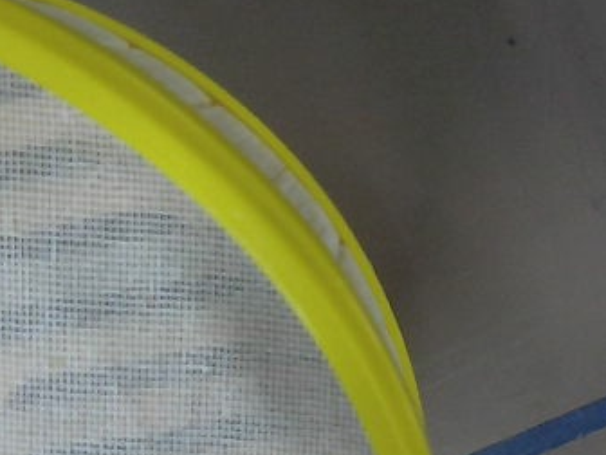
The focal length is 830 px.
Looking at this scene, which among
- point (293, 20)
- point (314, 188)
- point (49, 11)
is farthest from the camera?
point (293, 20)

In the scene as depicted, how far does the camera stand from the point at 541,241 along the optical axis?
0.269m

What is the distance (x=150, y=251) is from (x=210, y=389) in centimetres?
2.8

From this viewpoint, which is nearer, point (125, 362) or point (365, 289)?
point (365, 289)

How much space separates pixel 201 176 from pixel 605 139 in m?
0.190

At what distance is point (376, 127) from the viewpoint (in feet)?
0.870

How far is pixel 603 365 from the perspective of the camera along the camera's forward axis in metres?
0.273

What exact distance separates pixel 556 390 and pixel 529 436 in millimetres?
18

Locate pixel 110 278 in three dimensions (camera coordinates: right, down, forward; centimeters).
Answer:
(-3.5, 0.9, 15.5)

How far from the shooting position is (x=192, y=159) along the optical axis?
0.367 feet

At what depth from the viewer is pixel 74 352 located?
0.522 feet

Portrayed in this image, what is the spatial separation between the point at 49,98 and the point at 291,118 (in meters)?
0.126

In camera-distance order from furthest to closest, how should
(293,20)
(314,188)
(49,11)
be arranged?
(293,20) → (314,188) → (49,11)

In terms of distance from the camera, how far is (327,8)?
0.857 ft

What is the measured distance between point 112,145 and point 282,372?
0.050 m

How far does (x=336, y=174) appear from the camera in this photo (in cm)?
26.7

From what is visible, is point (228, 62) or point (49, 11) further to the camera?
point (228, 62)

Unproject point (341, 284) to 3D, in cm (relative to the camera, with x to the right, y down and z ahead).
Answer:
(0.6, 0.8, 11.8)

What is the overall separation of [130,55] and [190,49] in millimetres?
147

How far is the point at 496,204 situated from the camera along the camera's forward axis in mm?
268

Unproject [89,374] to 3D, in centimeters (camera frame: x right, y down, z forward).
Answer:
(-4.0, 2.8, 16.0)

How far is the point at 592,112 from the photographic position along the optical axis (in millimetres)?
264

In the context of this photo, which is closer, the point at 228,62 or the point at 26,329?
the point at 26,329
